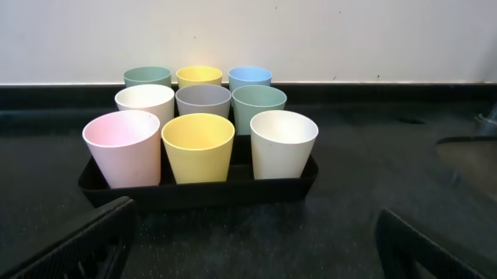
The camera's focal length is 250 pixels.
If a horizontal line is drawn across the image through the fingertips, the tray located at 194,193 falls above it.
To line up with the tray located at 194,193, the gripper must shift left.
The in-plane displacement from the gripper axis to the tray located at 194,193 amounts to 61 mm left and 96 mm down.
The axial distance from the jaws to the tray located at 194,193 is 140 mm.
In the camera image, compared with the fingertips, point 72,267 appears lower.
